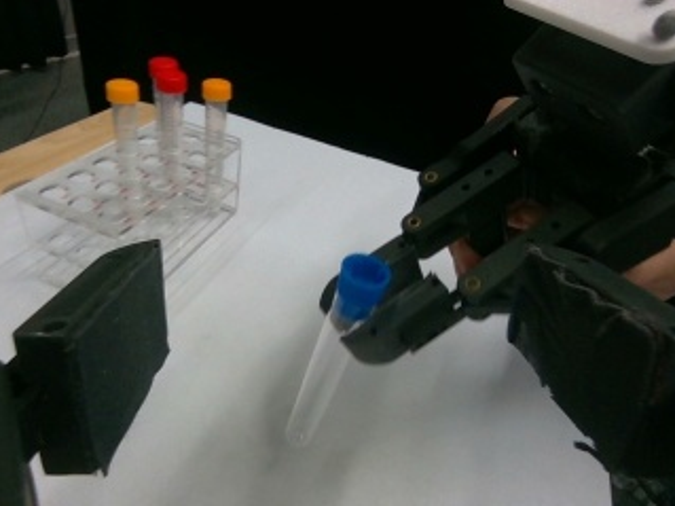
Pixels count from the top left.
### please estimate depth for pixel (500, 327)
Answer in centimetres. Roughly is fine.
36

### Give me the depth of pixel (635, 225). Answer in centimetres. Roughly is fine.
15

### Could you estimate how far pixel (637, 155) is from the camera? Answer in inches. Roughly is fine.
6

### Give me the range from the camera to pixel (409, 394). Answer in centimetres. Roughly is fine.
30

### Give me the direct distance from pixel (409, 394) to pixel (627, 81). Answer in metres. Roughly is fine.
0.21

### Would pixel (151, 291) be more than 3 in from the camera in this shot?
yes

